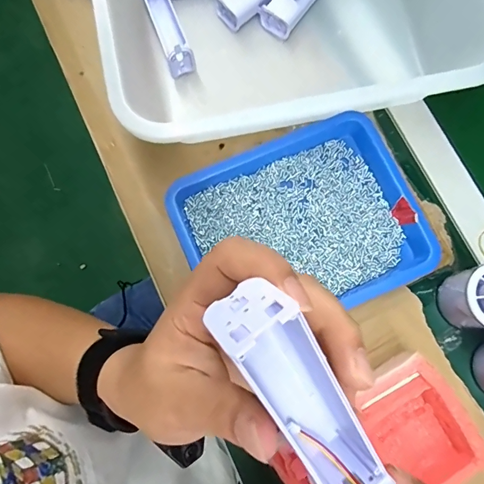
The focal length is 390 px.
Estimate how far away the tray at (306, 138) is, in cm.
37.3
